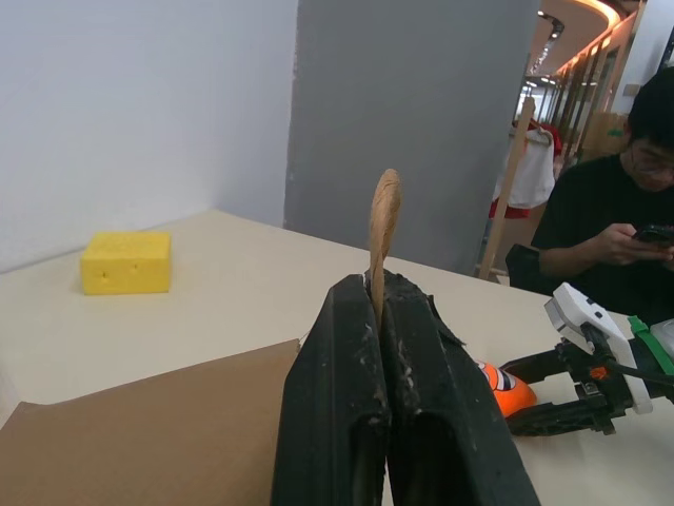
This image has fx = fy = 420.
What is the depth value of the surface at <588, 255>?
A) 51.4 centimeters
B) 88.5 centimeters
B
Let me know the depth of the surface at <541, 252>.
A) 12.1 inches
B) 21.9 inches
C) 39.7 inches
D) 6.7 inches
C
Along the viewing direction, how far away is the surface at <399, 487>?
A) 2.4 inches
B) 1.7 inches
A
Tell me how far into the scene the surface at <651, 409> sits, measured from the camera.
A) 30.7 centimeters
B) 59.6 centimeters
A
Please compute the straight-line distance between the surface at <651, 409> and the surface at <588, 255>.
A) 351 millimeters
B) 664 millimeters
B
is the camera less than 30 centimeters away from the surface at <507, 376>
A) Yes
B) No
B
